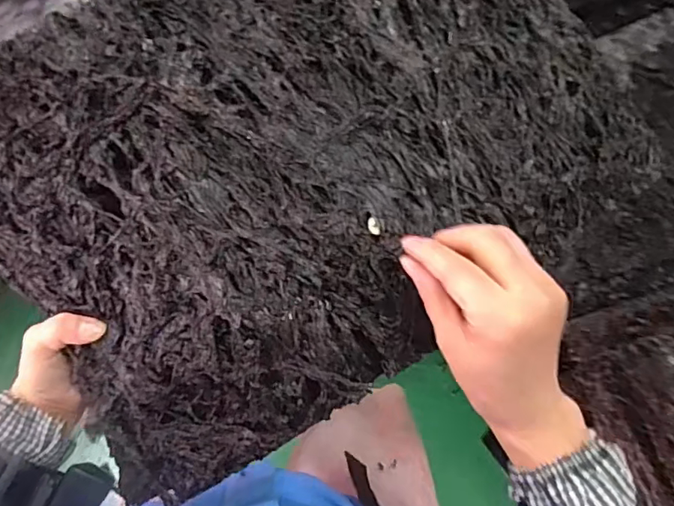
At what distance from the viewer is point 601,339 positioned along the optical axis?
2.179 feet

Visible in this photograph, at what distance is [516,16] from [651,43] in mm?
455

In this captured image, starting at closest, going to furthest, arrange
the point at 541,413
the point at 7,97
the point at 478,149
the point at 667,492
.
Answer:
the point at 541,413, the point at 7,97, the point at 478,149, the point at 667,492

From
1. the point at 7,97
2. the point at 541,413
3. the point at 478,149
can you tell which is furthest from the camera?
the point at 478,149

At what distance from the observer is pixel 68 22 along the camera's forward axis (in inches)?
13.07

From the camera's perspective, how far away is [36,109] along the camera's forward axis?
332 millimetres

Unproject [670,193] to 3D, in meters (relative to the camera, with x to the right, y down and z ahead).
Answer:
(0.432, -0.079, 0.714)

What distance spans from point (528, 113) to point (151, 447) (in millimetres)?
359

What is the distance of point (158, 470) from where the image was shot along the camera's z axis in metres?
0.358

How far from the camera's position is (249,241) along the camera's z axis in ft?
1.126

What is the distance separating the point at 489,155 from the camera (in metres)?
0.388

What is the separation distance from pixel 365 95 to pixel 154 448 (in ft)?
0.923

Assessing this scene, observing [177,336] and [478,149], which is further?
[478,149]

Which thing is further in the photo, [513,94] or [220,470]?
[513,94]

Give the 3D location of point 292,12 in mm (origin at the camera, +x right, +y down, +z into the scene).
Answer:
(-31, -166, 361)

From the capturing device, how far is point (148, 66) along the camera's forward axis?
34.0 centimetres

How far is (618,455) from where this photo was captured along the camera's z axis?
30.7 cm

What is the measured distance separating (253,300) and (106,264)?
102 millimetres

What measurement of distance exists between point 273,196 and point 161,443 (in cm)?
18.3

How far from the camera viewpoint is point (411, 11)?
38.4cm

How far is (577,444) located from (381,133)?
0.737 ft

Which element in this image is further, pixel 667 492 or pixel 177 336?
pixel 667 492

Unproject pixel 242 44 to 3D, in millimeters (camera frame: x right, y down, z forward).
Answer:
(-65, -142, 355)
